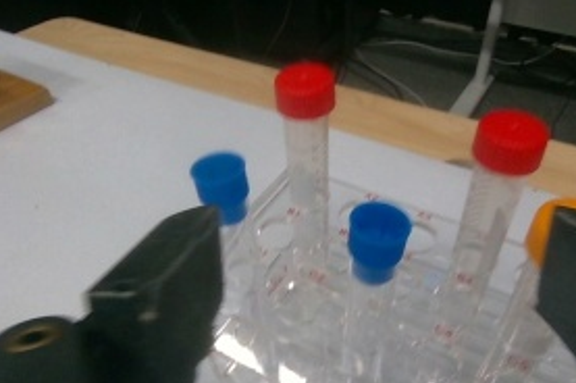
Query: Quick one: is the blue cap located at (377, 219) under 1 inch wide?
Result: Yes
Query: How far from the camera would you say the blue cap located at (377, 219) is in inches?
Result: Around 4.7 inches.
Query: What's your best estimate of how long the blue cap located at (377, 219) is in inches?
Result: It measures roughly 0.9 inches.
